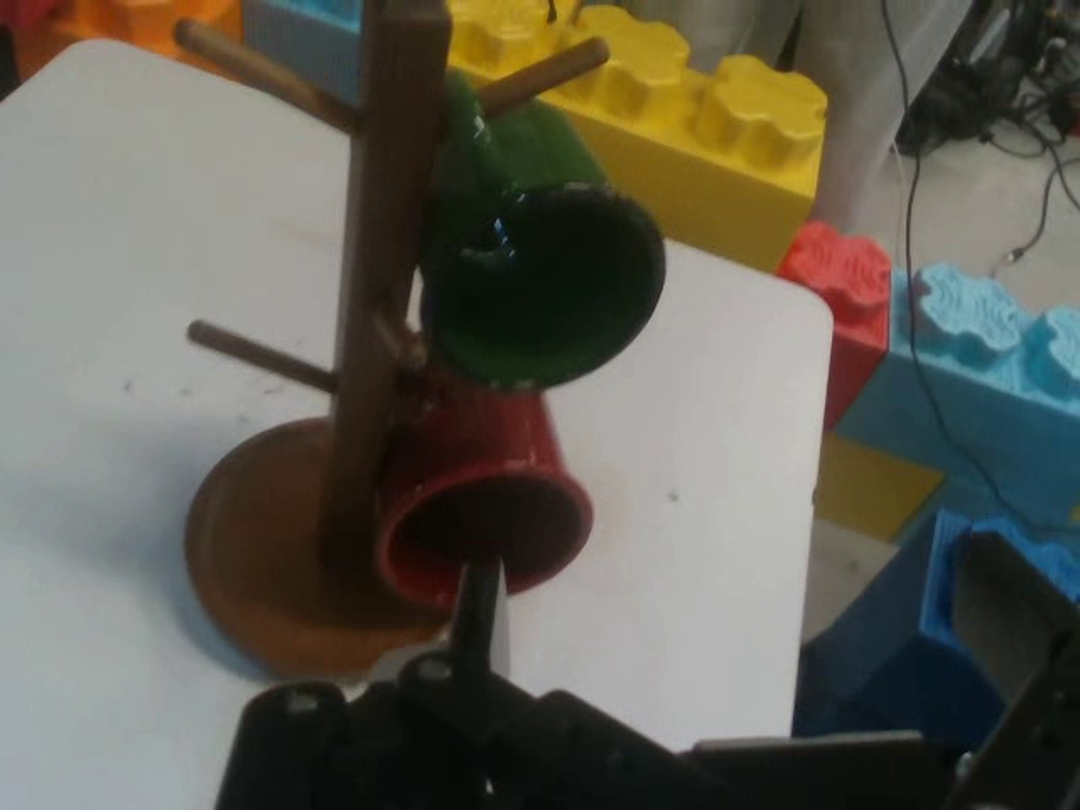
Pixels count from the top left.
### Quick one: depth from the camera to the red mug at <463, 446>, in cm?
approx. 42.5 centimetres

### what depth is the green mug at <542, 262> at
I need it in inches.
approx. 16.4 inches

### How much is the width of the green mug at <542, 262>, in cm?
approx. 8.5 centimetres

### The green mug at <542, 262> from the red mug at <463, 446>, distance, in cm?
approx. 8.3 centimetres

